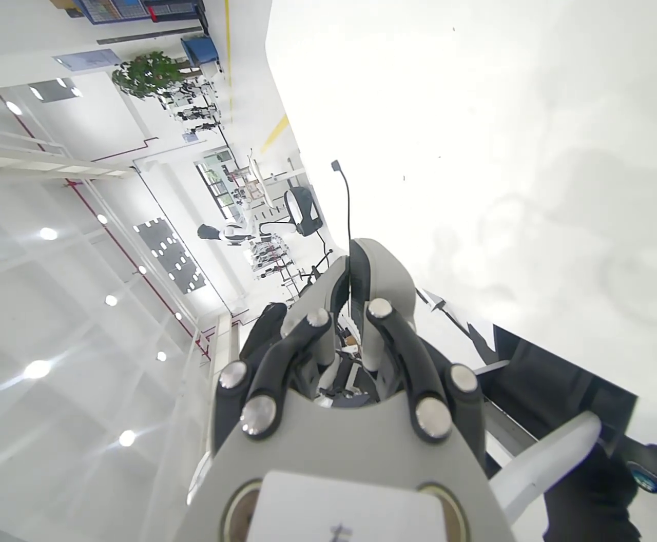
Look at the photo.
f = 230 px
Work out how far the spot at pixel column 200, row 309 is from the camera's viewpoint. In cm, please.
The depth is 612.5 centimetres.
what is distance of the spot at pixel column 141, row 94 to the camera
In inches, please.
The spot at pixel column 141, row 94 sits about 160.7 inches away.
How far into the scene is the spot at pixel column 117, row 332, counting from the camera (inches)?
Looks like 172.9 inches.
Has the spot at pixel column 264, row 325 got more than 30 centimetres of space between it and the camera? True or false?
false
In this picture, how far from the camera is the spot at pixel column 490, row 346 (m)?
Close to 0.818 metres.
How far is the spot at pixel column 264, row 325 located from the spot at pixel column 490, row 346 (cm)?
Straight line: 88.1 centimetres.
